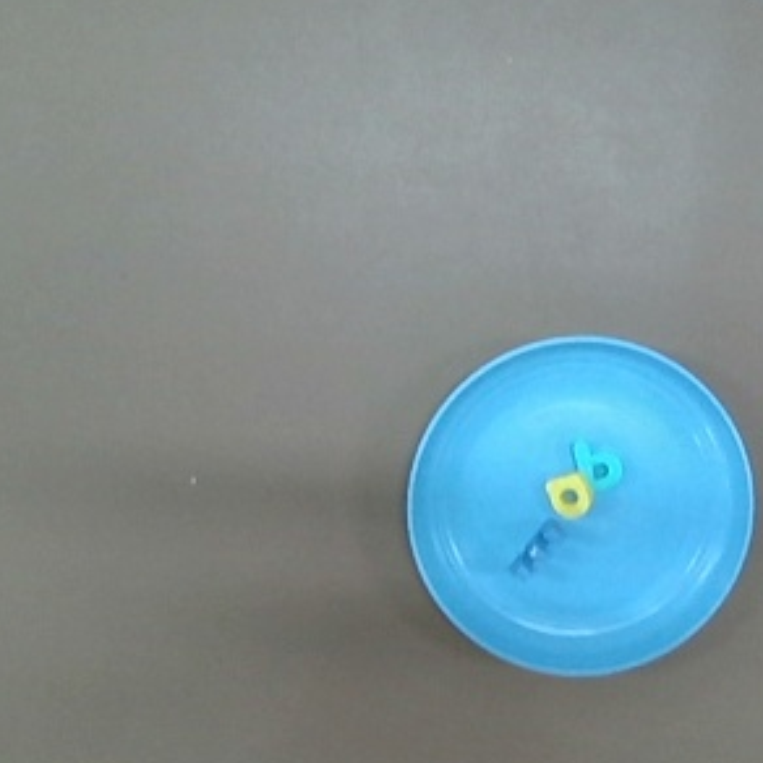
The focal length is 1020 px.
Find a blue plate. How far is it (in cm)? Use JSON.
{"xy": [560, 589], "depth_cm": 59.9}
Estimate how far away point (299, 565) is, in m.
0.603
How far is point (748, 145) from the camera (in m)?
0.575
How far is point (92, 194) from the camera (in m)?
0.574
